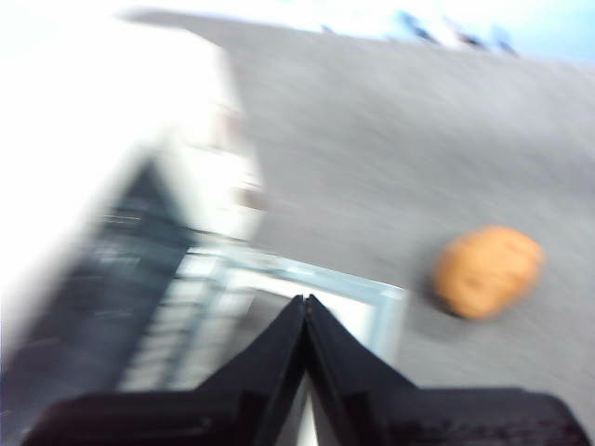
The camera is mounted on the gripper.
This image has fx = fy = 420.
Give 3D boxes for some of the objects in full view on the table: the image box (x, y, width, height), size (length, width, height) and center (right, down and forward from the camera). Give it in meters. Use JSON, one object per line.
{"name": "orange plush toy", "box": [434, 226, 110, 93], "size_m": [0.086, 0.068, 0.057], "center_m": [0.164, 0.047, 0.375]}

